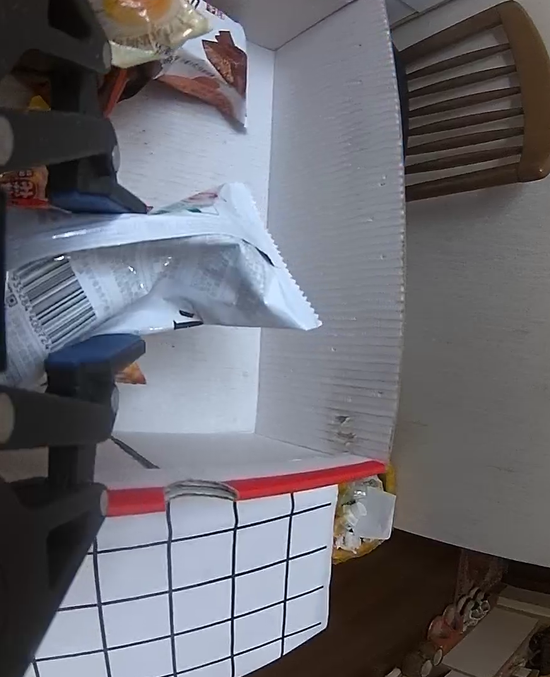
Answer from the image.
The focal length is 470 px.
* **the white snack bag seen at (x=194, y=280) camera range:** 0.143 m
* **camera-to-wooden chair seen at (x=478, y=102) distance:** 0.844 m
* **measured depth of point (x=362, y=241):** 0.237 m
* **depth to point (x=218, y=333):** 0.281 m
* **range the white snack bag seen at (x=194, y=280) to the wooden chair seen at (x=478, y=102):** 0.964 m
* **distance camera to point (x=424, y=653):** 1.799 m
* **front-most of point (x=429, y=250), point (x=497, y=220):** point (x=497, y=220)
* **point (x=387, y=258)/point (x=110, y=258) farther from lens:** point (x=387, y=258)
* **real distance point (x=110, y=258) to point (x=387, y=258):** 0.146 m
